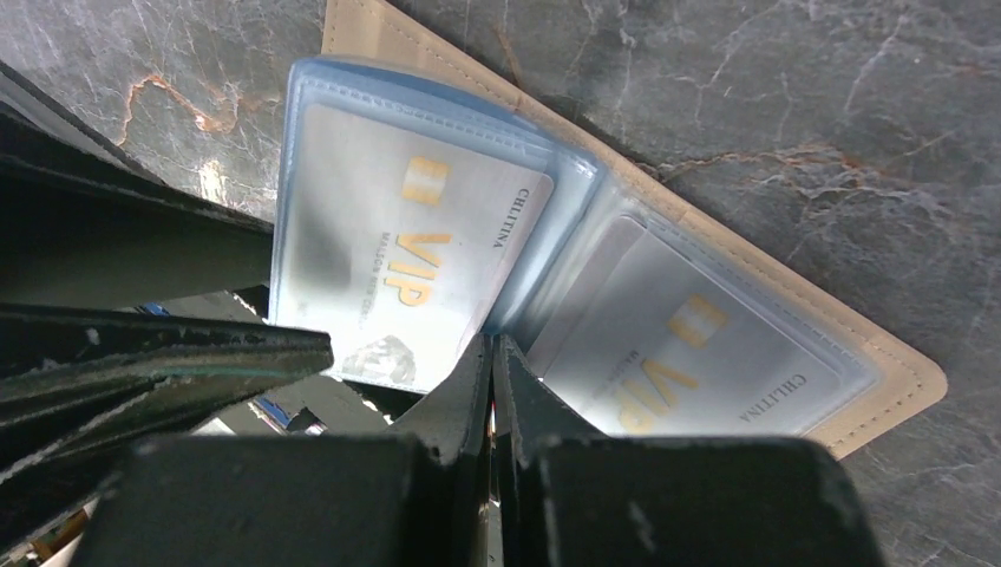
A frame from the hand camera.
**Question:** How far should the jaws open to grab the credit card at (414, 212)?
a) 0.8cm b) 5.5cm c) 1.5cm d) 2.9cm
**Answer:** b)

**Question:** Need depth of the tan card holder from the camera.
a) 7.4cm b) 13.0cm
**Answer:** b)

